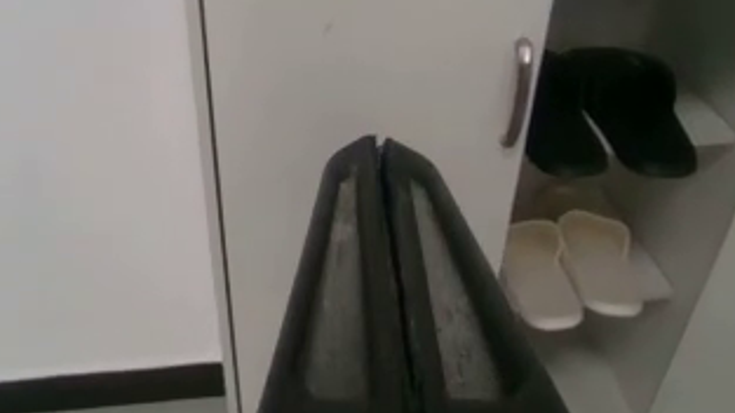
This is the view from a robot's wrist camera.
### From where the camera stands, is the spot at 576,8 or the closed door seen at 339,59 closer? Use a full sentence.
Out of the spot at 576,8 and the closed door seen at 339,59, closest to the camera is the closed door seen at 339,59.

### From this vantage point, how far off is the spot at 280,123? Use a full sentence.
Along the camera's viewing axis, the spot at 280,123 is 52.6 cm out.

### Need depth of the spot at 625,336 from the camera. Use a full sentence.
The spot at 625,336 has a depth from the camera of 97.3 cm.

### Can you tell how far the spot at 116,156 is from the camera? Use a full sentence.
Measured from the camera, the spot at 116,156 is 84.8 cm away.

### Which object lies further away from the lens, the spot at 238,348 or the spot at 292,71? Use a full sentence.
Comparing the spot at 238,348 with the spot at 292,71, the object at greater depth is the spot at 238,348.

